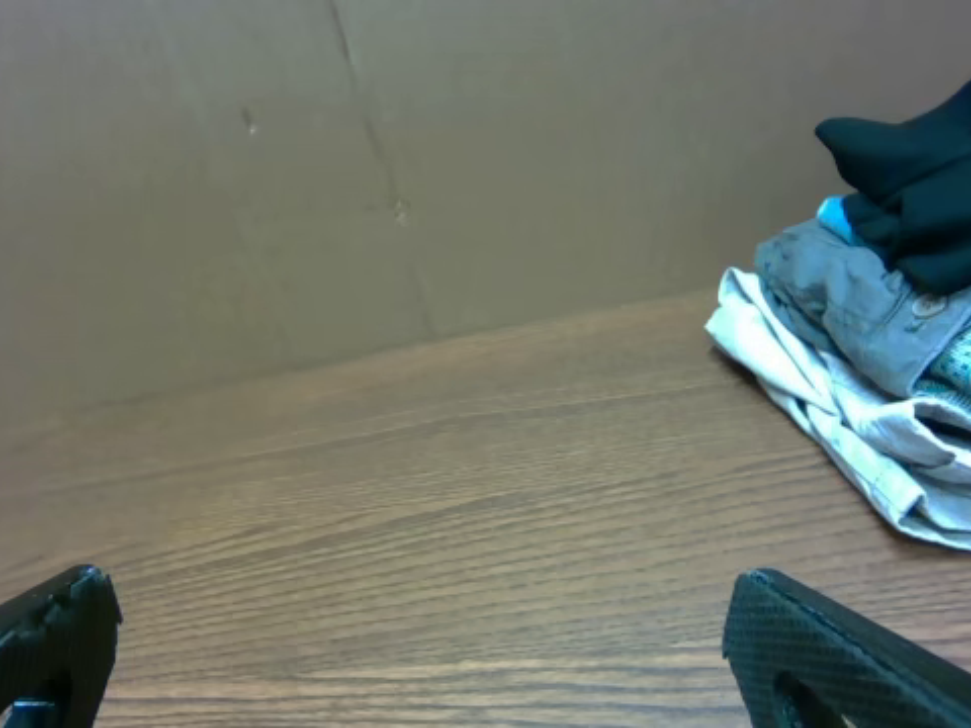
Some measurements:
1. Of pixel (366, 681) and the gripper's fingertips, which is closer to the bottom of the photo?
pixel (366, 681)
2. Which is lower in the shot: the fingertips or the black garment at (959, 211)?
the fingertips
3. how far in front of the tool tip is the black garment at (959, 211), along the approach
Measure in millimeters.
239
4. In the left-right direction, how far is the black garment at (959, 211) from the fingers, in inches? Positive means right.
10.0
